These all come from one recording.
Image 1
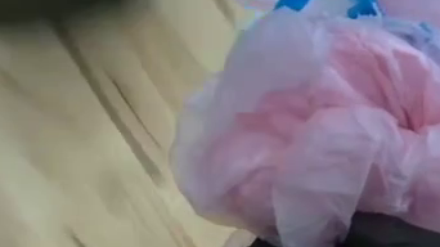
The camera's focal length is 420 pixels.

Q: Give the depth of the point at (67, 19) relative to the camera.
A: Approximately 0.371 meters
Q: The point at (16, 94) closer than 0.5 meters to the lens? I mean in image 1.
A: Yes
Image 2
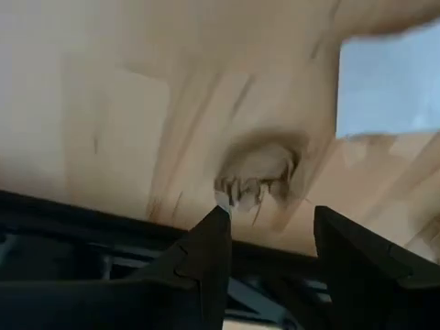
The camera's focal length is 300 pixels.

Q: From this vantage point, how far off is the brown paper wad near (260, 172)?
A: Approximately 0.158 meters
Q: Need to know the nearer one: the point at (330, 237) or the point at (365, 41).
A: The point at (330, 237)
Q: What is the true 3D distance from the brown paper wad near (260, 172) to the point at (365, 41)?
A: Approximately 0.079 meters
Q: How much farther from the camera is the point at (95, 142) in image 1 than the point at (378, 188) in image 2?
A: 0.179 meters
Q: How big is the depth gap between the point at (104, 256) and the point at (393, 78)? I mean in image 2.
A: Approximately 0.065 meters
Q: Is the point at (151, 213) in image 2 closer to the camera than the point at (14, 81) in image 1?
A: Yes
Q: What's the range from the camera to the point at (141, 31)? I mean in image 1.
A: Approximately 0.374 meters
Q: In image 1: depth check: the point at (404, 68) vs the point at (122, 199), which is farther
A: The point at (122, 199)
